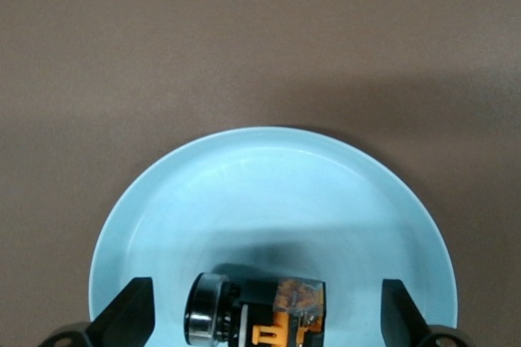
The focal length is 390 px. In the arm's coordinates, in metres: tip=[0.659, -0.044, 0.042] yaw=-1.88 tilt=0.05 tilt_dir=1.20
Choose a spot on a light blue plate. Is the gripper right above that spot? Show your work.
Light blue plate: at (268, 179)
Where the gripper would land: (276, 262)
Offset right in the image ≈ -0.002 m
Offset up in the image ≈ 0.046 m
Image right, in the arm's axes = (cos(yaw), sin(yaw)) = (cos(-1.88), sin(-1.88)) = (-0.304, -0.953)
Image up, in the arm's axes = (-sin(yaw), cos(yaw)) = (0.953, -0.304)
Move = offset right × image right + offset up × image up = -0.002 × (-0.304, -0.953) + 0.046 × (0.953, -0.304) = (0.044, -0.012) m
New position = tip + move = (0.659, -0.044) + (0.044, -0.012) = (0.703, -0.056) m
Length of the move = √(0.044² + (-0.012)²) = 0.046 m
Lined up (within 0.02 m)? 0.046 ≥ 0.02, so no
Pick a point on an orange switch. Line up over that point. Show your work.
Orange switch: at (259, 322)
Where the gripper would land: (276, 262)
Offset right in the image ≈ -0.006 m
Offset up in the image ≈ -0.018 m
Image right, in the arm's axes = (cos(yaw), sin(yaw)) = (cos(-1.88), sin(-1.88)) = (-0.304, -0.953)
Image up, in the arm's axes = (-sin(yaw), cos(yaw)) = (0.953, -0.304)
Move = offset right × image right + offset up × image up = -0.006 × (-0.304, -0.953) + (-0.018) × (0.953, -0.304) = (-0.015, 0.011) m
New position = tip + move = (0.659, -0.044) + (-0.015, 0.011) = (0.644, -0.033) m
Length of the move = √((-0.015)² + 0.011²) = 0.019 m
Lined up before the move (within 0.02 m)? 0.019 < 0.02, so yes
